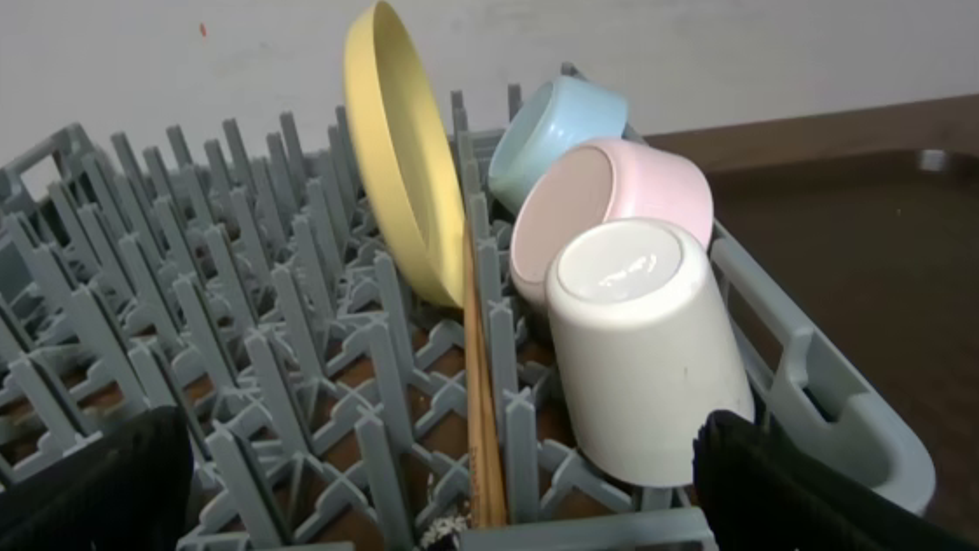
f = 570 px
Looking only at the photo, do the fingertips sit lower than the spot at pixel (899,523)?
no
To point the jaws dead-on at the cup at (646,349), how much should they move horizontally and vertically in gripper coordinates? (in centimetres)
6.7 cm right, 4.2 cm down
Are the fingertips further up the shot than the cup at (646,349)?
no
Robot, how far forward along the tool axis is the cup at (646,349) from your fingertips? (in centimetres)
roughly 8.0 cm
